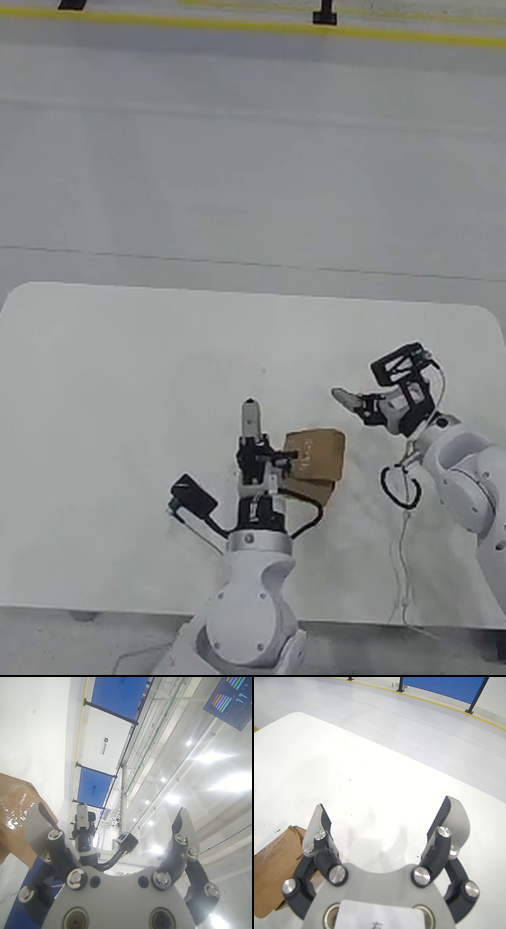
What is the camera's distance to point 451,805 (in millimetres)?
84

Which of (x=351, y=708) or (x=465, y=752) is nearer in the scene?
(x=465, y=752)

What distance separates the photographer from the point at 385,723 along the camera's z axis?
1691mm

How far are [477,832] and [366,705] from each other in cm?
255.7

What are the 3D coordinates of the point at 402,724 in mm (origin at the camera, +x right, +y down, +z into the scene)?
(365, -1207, 1692)

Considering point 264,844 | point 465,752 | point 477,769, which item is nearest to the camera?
point 264,844

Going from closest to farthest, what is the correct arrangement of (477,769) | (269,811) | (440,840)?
(440,840) → (269,811) → (477,769)

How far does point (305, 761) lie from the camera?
35.4 centimetres

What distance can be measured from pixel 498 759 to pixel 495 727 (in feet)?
3.164

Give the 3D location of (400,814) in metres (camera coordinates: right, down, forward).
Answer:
(0.052, 0.028, 0.287)

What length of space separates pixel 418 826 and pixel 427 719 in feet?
7.231

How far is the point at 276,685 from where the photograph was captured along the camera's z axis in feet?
8.305

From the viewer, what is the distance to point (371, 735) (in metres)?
1.519

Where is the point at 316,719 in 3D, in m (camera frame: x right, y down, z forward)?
(-0.283, -0.378, 0.479)

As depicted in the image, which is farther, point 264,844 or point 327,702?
point 327,702

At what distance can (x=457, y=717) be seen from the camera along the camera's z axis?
1.876 m

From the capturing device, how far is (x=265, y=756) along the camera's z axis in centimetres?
35.8

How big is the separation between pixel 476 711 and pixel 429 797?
9.378 feet

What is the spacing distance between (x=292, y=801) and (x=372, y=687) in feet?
11.337

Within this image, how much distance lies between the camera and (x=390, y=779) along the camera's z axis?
0.336 metres

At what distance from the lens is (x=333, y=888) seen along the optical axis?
0.055 m

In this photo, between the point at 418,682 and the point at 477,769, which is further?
the point at 418,682

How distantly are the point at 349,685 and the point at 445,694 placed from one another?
7.195 ft
